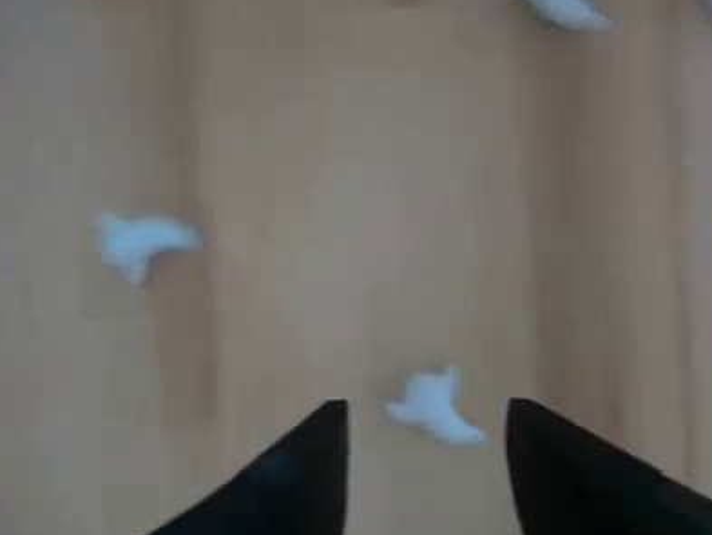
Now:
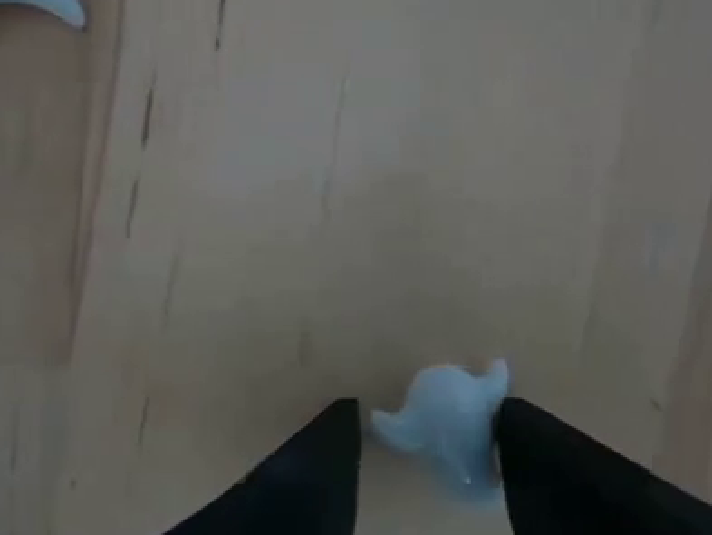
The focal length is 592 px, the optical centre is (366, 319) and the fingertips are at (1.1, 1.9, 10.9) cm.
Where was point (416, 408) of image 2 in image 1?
[412, 399]
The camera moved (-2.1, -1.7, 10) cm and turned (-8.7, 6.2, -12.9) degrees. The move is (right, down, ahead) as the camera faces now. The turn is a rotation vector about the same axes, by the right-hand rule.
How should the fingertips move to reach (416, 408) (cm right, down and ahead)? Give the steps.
Same point in image 1: (412, 399)
Lens distortion: small
With the camera's turn undone = (412, 399) rotated by (8.7, -6.2, 12.9) degrees = (339, 310)
Disparity in y = 310 - 408 = -98 px
Pixels from centre = 310 - 319 = -9 px
Depth = (focal length * move down - pixels from centre * move ahead) / disparity = (592 * (-1.7) - (-9) * 10) / (-98) = (-1006.4 - (-90)) / (-98) = -916.4 / (-98) = 9.4 cm
Right of the camera = (x - centre x) * depth / focal length = (416 - 366) * 9.4 / 592 = 0.8 cm
Down from the camera = (y - centre y) * depth / focal length = (408 - 319) * 9.4 / 592 = 1.4 cm
Offset = (right, down, depth) - fingertips = (0.8, 1.4, 9.4) - (1.1, 1.9, 10.9) = (-0.3, -0.5, -1.5) cm
Would closing now pinch that exact spot? yes
